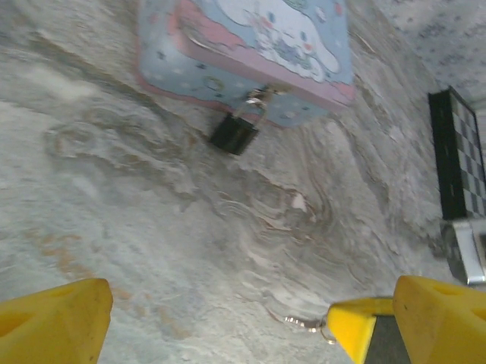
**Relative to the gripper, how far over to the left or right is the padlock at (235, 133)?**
left 0.012 meters

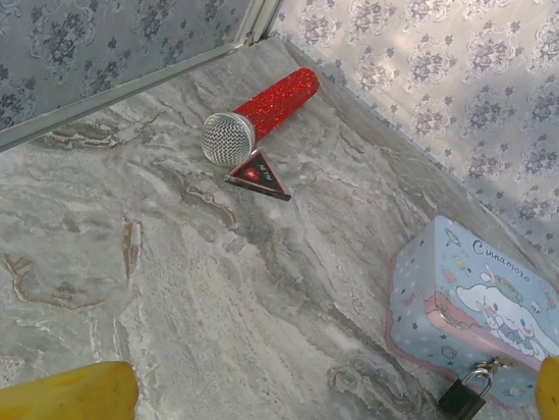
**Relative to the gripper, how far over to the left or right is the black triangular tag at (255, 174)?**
left 0.079 meters

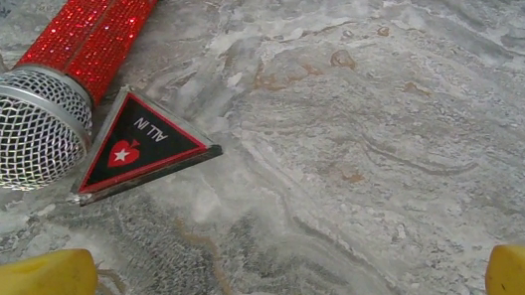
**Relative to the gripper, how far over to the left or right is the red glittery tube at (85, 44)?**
left 0.099 meters

